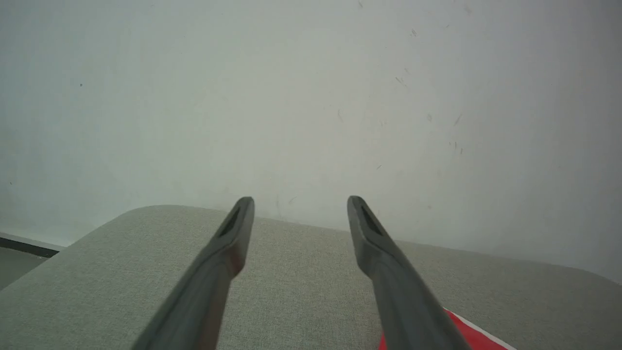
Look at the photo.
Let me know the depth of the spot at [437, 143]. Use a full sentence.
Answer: The z-distance from the camera to the spot at [437, 143] is 559mm.
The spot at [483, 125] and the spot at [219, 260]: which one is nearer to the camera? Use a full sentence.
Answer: Of the spot at [483, 125] and the spot at [219, 260], the one in front from the camera's view is the spot at [219, 260].
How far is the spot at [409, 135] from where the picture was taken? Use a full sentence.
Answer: The camera is separated from the spot at [409, 135] by 559mm.
